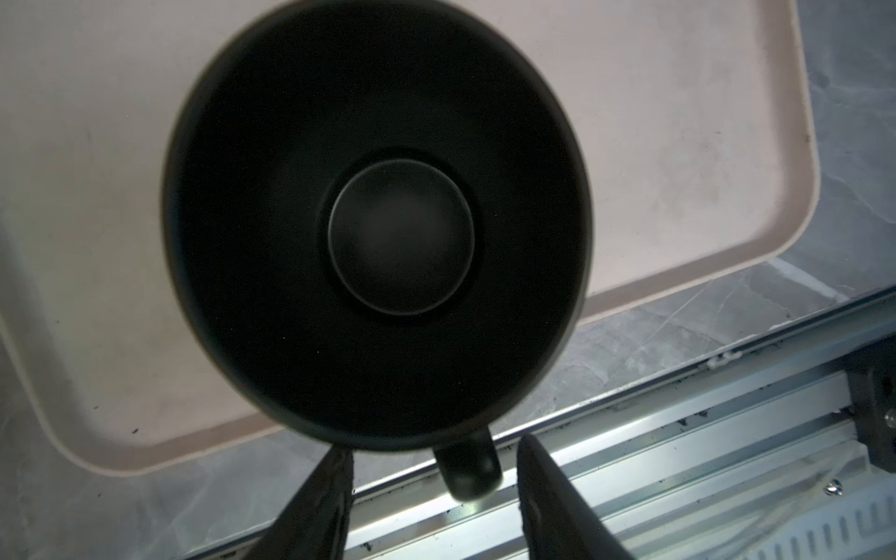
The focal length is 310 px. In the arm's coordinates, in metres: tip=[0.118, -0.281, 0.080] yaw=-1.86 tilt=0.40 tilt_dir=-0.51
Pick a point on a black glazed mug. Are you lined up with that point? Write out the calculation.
Black glazed mug: at (437, 230)
Where the gripper would land: (434, 456)
Error right in the picture: about 0.006 m
Error up in the picture: about 0.065 m
Picture right, in the arm's axes = (cos(yaw), sin(yaw)) = (cos(-1.86), sin(-1.86)) = (-0.285, -0.958)
Picture up, in the arm's axes = (-sin(yaw), cos(yaw)) = (0.958, -0.285)
Move = error right * picture right + error up * picture up = 0.006 * (-0.285, -0.958) + 0.065 * (0.958, -0.285) = (0.061, -0.024) m
New position = tip + move = (0.118, -0.281) + (0.061, -0.024) = (0.179, -0.305) m
Distance to move = sqrt(0.061^2 + (-0.024)^2) = 0.066 m
Lined up (within 0.02 m)? 0.066 >= 0.02, so no
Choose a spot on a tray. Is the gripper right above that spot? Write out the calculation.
Tray: at (676, 80)
Where the gripper would land: (434, 456)
Error right in the picture: about 0.128 m
Error up in the picture: about 0.136 m
Picture right, in the arm's axes = (cos(yaw), sin(yaw)) = (cos(-1.86), sin(-1.86)) = (-0.285, -0.958)
Picture up, in the arm's axes = (-sin(yaw), cos(yaw)) = (0.958, -0.285)
Move = error right * picture right + error up * picture up = 0.128 * (-0.285, -0.958) + 0.136 * (0.958, -0.285) = (0.094, -0.161) m
New position = tip + move = (0.118, -0.281) + (0.094, -0.161) = (0.212, -0.442) m
Distance to move = sqrt(0.094^2 + (-0.161)^2) = 0.186 m
Lined up (within 0.02 m)? 0.186 >= 0.02, so no
